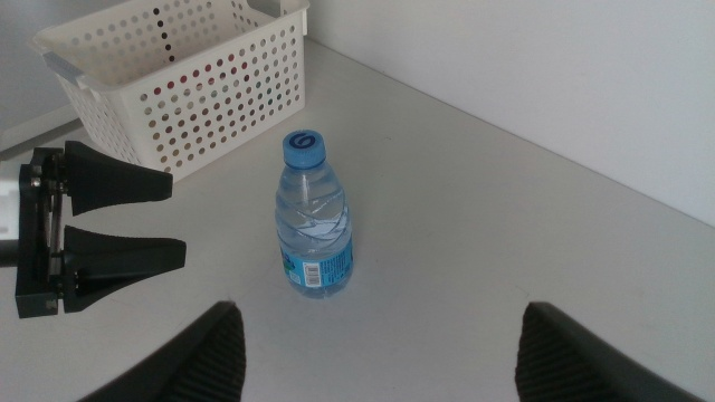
Determine the physical width of the blue cap. Report lengths in centimetres. No need to be exact. Answer in JSON.
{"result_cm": 3}
Does the bottle fit in 4 cm of space side to side? Answer in JSON.
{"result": false}
Using depth, how far is the bottle at 311,202 from the blue cap at 304,145? Report lengths in centimetres. No need to be exact. Answer in JSON.
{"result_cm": 5}
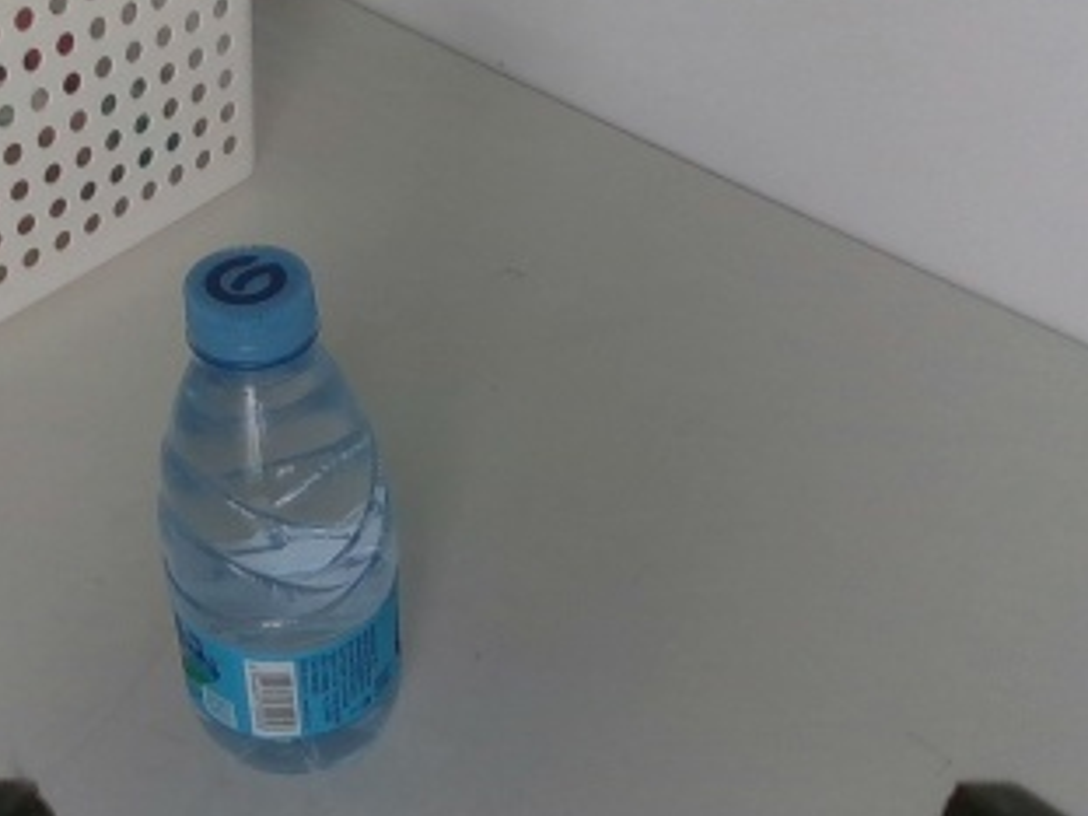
Using depth, how far is the bottle at 274,520 from the blue cap at 253,306? Report lengths in centimetres. No need to be exact. Answer in JSON.
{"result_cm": 6}
